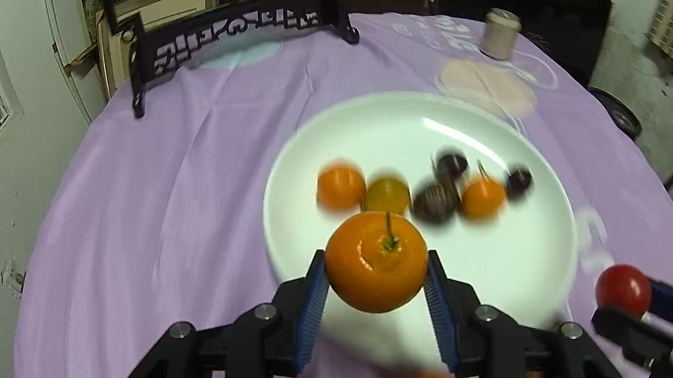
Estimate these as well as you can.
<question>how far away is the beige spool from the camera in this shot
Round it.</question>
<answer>44 cm</answer>
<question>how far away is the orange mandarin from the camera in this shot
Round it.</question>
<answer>10 cm</answer>
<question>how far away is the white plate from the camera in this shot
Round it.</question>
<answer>21 cm</answer>
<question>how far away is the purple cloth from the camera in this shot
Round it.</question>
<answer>22 cm</answer>
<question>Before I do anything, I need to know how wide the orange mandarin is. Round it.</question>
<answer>4 cm</answer>
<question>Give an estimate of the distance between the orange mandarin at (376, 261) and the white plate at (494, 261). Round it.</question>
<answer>16 cm</answer>
